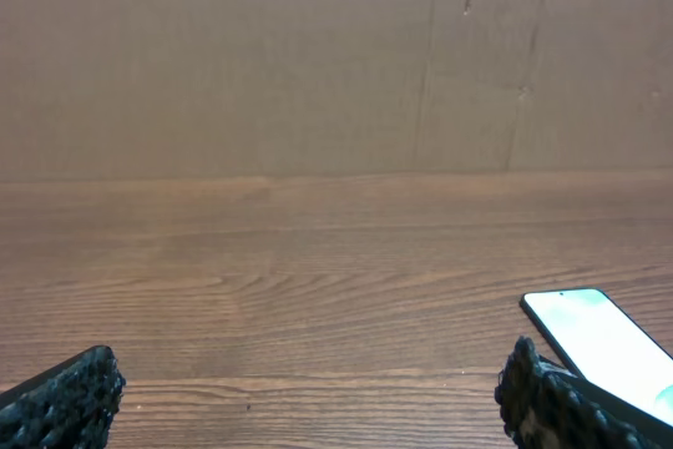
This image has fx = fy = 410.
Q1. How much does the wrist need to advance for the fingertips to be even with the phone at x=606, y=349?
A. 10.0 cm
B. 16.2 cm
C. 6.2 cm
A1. B

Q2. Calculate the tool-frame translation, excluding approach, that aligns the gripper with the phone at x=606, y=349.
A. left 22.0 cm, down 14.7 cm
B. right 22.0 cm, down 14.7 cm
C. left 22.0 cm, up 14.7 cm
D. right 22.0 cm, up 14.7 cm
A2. B

